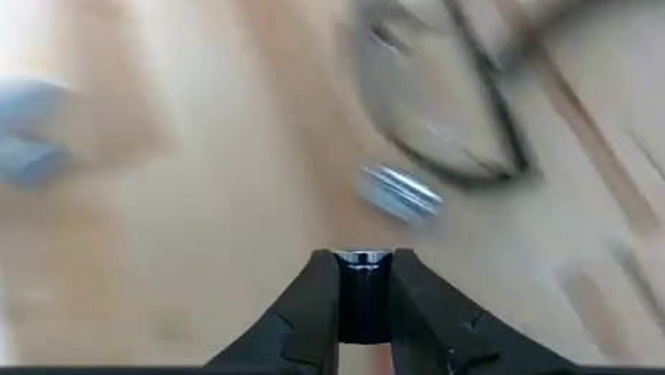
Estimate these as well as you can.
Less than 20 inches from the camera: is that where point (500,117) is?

yes

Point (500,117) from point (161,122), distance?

about 6.4 inches

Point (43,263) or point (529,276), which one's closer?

point (529,276)

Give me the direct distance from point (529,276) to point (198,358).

about 5.5 inches

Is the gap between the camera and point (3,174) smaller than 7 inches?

no

